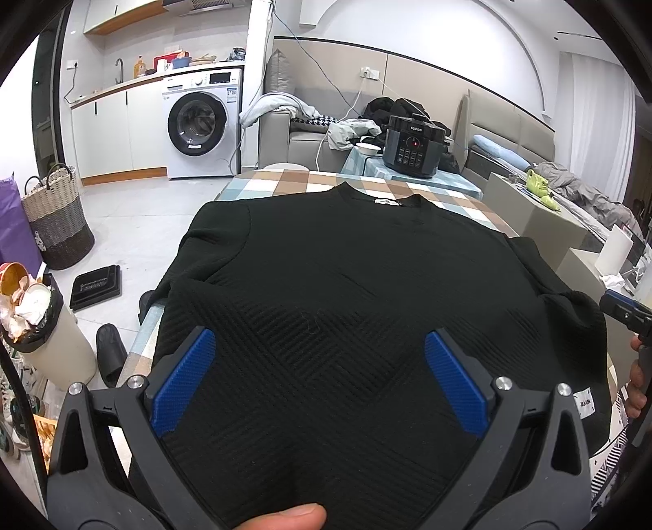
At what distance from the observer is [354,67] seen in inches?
77.18

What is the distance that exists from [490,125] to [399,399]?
11.122ft

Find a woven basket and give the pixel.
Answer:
(57,220)

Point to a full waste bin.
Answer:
(40, 330)

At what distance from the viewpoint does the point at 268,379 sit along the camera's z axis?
201 mm

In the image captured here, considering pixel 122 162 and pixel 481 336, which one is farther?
pixel 122 162

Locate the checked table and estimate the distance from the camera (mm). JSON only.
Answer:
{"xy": [285, 184], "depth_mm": 623}

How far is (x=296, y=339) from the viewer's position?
0.231m

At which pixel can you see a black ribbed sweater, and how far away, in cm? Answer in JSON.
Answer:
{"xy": [346, 285], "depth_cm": 32.2}

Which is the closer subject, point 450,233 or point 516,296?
point 516,296

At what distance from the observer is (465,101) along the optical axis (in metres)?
2.166

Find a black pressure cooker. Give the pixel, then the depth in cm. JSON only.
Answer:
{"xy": [414, 147], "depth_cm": 100.4}

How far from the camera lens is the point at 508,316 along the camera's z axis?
28.8cm

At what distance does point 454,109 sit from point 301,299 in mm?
3169

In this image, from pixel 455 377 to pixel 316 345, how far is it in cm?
16.6

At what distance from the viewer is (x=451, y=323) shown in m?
0.278

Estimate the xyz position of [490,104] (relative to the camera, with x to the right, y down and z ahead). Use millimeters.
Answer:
(2100, -1880, 2113)

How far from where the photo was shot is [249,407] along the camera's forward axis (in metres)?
0.181

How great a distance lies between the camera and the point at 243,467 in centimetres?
14.1

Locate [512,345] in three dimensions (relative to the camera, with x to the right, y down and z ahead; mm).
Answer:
(258, 117, 249)

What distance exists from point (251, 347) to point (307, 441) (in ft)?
0.326

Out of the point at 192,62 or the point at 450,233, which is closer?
the point at 450,233
